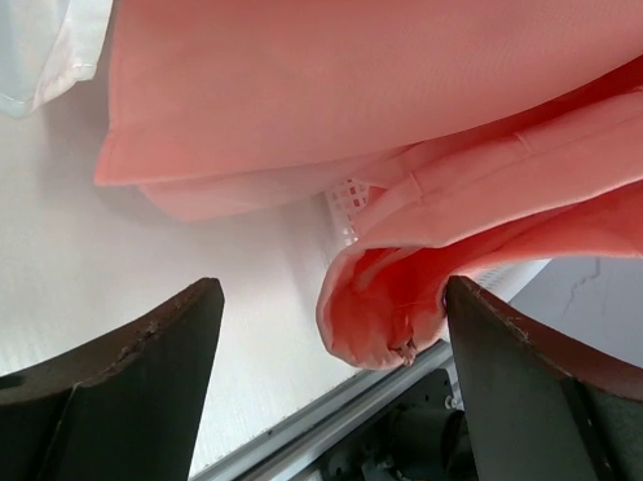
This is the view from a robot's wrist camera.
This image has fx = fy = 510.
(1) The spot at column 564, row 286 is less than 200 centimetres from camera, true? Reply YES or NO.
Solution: YES
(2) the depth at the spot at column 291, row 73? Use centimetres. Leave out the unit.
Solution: 18.3
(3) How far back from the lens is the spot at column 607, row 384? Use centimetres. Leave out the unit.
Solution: 7.2
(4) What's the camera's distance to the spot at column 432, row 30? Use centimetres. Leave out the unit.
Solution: 15.2
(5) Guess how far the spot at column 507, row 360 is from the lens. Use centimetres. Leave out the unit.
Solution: 9.9
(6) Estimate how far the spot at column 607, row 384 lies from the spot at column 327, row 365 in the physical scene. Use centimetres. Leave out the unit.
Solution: 37.8
